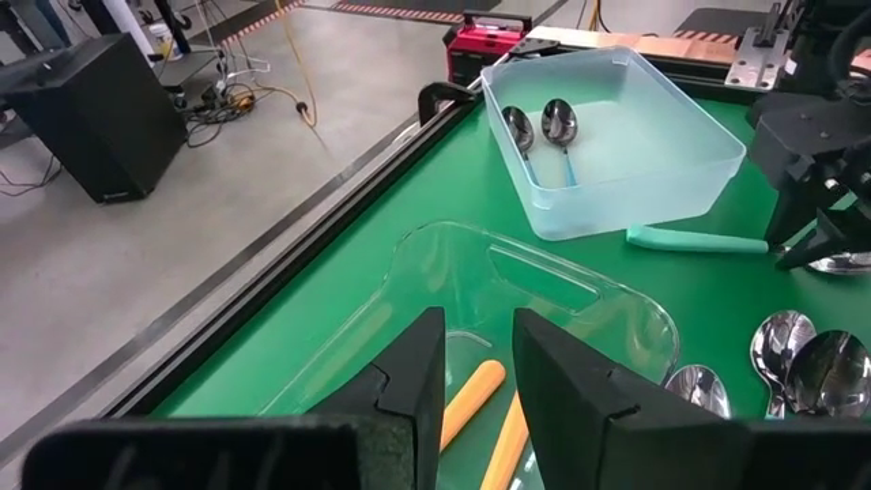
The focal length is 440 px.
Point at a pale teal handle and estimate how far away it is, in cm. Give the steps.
Pixel: (694, 244)
Opposite edges: (627, 234), (764, 251)
Apparent size = sqrt((764 - 627)^2 + (251 - 234)^2) = 138 px
Physical size: about 11.1 cm
Distance from the camera = focal length * physical size / apparent size = 440 * 11.1 / 138 = 35.4 cm
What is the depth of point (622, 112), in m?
0.541
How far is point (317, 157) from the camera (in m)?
2.185
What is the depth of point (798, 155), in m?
0.262
